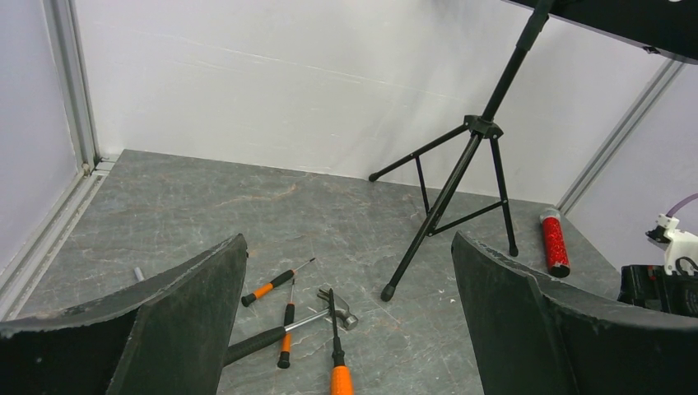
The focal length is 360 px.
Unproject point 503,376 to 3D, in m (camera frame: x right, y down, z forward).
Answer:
(0.042, 0.050, 0.100)

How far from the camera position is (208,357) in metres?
0.108

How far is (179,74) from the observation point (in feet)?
2.104

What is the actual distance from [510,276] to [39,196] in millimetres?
699

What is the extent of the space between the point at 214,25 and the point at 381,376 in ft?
2.012

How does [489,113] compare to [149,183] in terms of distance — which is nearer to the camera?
[489,113]

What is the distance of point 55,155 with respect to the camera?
0.585 meters

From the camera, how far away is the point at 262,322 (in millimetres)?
485

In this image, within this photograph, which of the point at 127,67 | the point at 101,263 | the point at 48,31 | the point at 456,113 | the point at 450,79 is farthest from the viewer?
the point at 456,113

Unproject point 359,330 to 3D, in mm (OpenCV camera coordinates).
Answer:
(6, 191, 518)

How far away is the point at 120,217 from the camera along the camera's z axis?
22.18 inches

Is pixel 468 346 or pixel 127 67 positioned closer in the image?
pixel 468 346

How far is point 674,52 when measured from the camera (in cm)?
45.3

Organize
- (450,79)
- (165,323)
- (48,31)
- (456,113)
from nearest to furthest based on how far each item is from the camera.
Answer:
1. (165,323)
2. (48,31)
3. (450,79)
4. (456,113)

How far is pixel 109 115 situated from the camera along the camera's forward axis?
0.663m

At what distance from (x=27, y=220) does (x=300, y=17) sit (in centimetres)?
53.3

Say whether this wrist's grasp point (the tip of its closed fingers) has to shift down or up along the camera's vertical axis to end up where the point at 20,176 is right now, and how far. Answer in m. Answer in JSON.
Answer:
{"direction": "up", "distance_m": 0.051}

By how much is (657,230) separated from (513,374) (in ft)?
1.956

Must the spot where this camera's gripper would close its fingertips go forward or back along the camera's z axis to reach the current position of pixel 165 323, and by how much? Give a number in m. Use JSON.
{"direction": "back", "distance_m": 0.066}

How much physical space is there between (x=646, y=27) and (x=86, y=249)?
818 mm

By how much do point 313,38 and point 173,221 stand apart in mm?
404

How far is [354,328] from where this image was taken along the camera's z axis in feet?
1.698

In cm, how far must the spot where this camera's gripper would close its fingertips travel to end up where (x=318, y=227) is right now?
52.7

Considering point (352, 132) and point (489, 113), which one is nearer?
point (489, 113)

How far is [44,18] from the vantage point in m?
0.516

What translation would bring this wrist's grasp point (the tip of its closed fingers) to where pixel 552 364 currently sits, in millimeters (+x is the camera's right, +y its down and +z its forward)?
(44, 17, -74)

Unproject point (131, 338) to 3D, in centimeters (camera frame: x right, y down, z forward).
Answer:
(-4.5, 2.8, 7.1)
